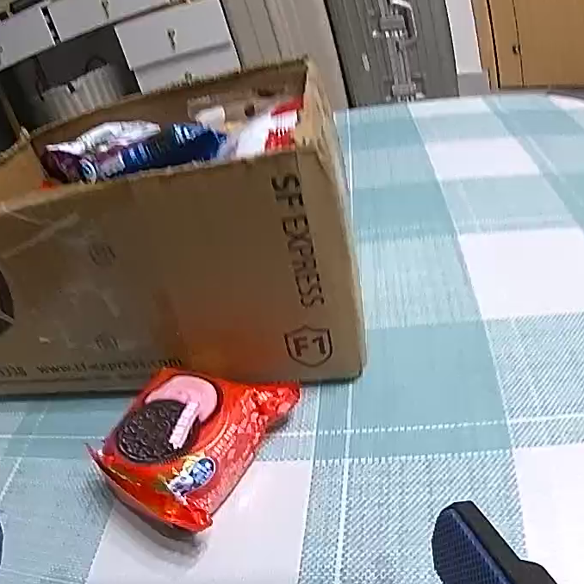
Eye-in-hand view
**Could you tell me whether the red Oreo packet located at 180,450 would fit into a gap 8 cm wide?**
yes

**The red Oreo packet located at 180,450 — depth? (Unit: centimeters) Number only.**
18.8

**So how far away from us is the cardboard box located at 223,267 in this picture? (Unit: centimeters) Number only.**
19.9

